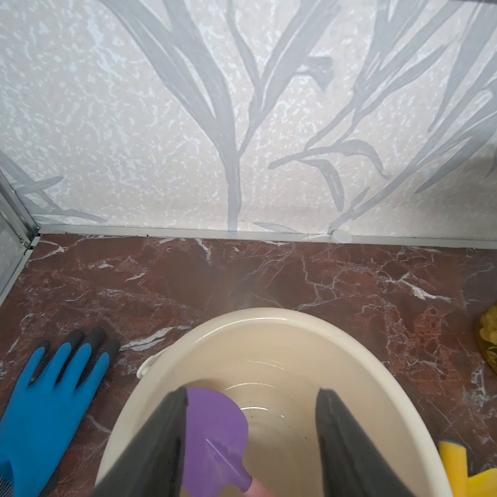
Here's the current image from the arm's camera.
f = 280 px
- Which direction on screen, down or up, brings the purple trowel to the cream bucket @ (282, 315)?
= up
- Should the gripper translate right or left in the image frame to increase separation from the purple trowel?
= right
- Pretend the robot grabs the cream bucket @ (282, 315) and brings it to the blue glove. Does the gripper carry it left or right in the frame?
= left
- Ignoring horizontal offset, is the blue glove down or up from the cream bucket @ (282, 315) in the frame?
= down
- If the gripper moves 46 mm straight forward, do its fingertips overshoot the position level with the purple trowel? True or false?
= false
